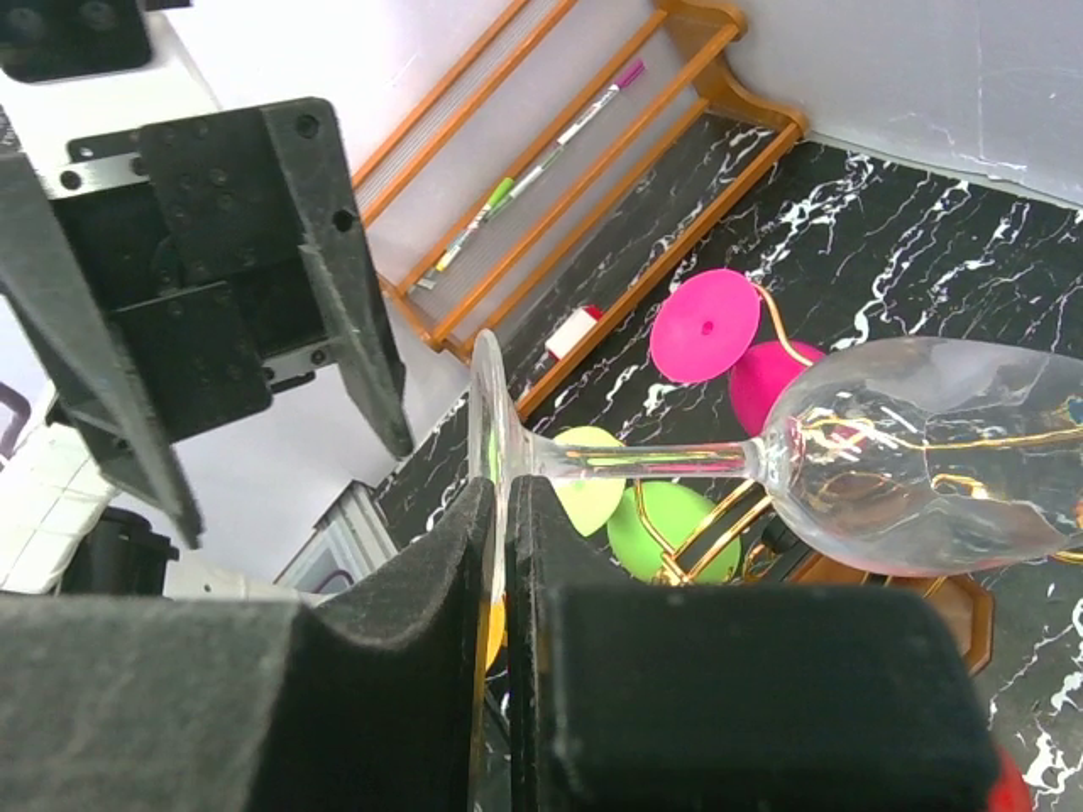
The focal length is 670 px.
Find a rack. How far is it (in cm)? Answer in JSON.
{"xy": [403, 173], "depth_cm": 67.4}
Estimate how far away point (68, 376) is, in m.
0.199
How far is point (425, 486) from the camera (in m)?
0.894
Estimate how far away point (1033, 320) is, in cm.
55.1
